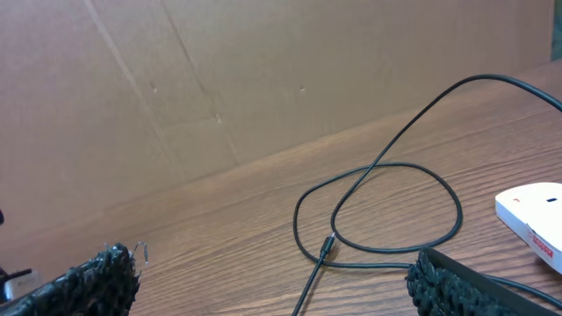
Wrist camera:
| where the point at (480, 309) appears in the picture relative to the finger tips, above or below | Below |
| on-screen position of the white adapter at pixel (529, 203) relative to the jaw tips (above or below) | Above |
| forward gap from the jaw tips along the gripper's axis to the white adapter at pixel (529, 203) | 6 in |
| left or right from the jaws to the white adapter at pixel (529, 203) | Right |
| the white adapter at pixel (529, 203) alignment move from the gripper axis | 9 in to the right / 3 in down |
